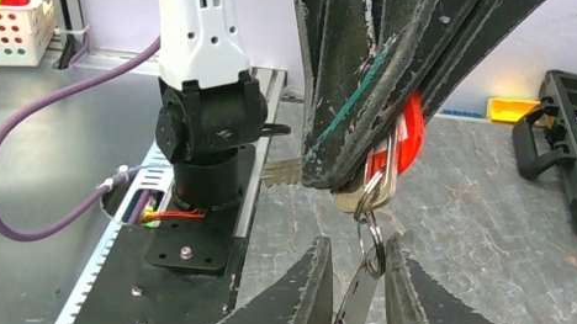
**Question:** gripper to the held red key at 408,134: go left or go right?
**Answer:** Right

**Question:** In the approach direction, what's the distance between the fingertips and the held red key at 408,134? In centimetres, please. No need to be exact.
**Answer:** 1 centimetre

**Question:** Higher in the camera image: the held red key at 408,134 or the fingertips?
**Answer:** The held red key at 408,134

